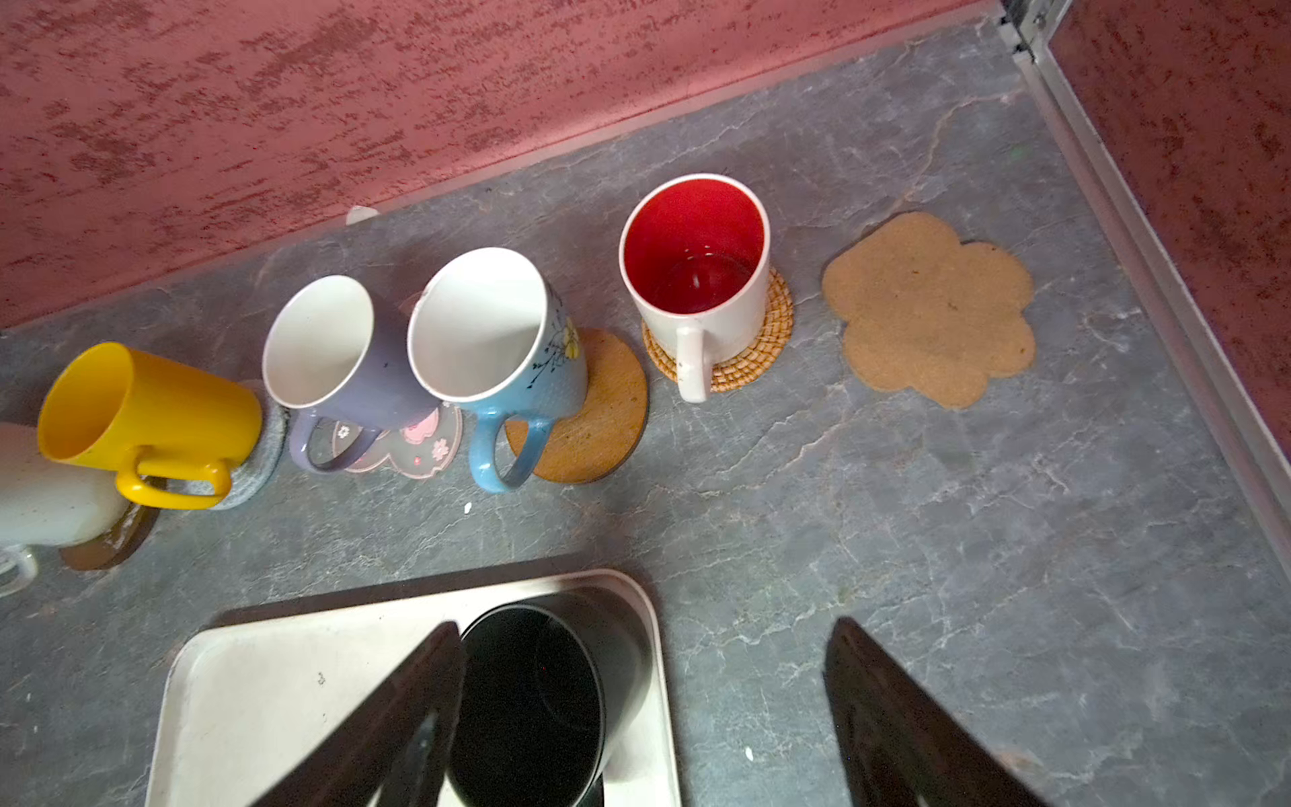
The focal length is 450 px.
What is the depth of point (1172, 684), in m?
0.22
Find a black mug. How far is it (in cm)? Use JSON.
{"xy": [558, 651], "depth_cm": 28.4}
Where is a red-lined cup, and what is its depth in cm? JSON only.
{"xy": [696, 231], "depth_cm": 30.1}
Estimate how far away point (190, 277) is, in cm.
49.0
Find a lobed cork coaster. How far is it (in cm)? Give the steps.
Location: (930, 298)
Edge pixels: (850, 365), (1013, 257)
Apparent span = √((1013 - 850)² + (365 - 257)²) = 196 px
Actual span ≈ 11.9 cm
Depth = focal length × actual span / apparent span = 450 × 11.9 / 196 = 27.3 cm
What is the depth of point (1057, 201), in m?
0.29
